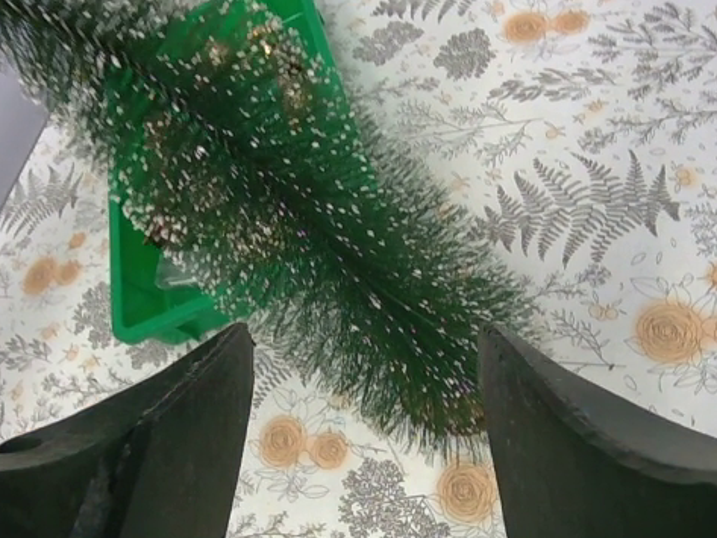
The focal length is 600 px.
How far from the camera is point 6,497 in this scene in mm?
50

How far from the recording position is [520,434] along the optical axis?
0.353ft

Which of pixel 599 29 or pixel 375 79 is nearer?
pixel 599 29

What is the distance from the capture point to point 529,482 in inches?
4.03

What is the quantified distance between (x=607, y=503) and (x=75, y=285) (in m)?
0.640

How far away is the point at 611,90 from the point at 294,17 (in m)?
0.356

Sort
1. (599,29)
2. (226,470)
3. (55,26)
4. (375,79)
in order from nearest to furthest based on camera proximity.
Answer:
1. (226,470)
2. (55,26)
3. (599,29)
4. (375,79)

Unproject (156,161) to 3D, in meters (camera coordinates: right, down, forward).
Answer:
(-0.068, -0.036, 0.201)

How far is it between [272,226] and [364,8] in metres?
0.505

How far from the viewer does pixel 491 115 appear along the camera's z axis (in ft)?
1.705

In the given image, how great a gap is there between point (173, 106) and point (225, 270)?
6.1 centimetres

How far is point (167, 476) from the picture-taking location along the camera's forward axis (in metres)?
0.089

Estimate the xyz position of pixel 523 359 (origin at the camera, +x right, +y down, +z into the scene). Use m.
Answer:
(0.031, 0.017, 0.112)

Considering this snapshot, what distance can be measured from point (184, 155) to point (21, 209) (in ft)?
2.018

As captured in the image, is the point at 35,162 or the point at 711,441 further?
the point at 35,162

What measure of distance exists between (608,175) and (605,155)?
1.8 centimetres

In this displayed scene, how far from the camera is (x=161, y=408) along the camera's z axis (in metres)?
0.091

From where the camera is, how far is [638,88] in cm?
47.8

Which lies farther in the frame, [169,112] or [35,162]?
[35,162]

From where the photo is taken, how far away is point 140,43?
0.626 feet

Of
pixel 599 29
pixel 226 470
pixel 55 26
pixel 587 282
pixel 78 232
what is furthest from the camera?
pixel 78 232

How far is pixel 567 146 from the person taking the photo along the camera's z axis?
18.88 inches

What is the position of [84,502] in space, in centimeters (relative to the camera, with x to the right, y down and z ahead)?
(-2.9, 2.5, 6.4)
